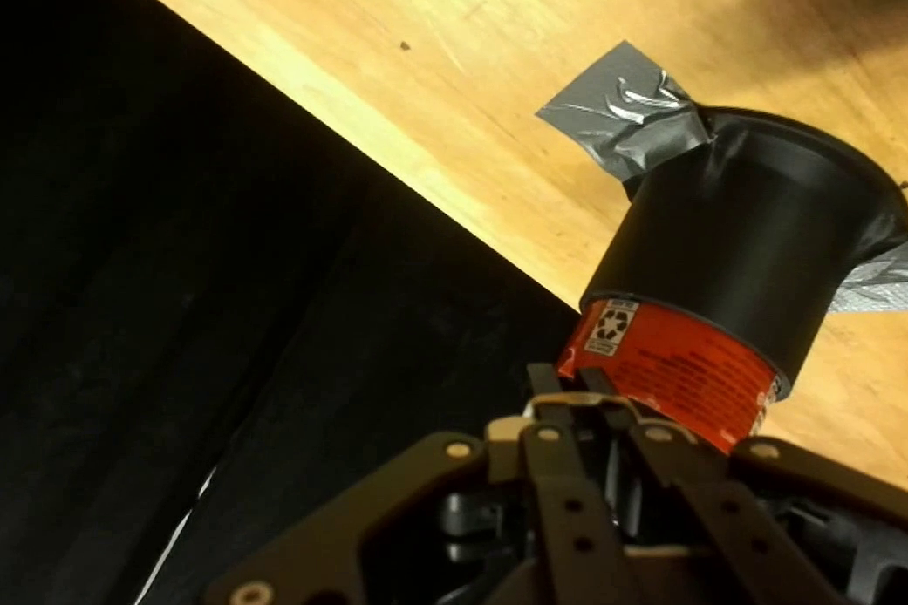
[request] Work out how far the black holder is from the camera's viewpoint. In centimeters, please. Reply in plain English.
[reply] The camera is separated from the black holder by 20.6 cm.
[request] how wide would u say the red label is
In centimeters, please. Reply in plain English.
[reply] The physical width of the red label comes out to 3.2 cm.
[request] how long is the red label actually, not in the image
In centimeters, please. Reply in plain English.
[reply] The true length of the red label, not its pixel size, is 6.4 cm.
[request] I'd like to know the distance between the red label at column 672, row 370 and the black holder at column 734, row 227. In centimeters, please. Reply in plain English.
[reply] Measured in 3D, the distance from the red label to the black holder is 5.2 cm.
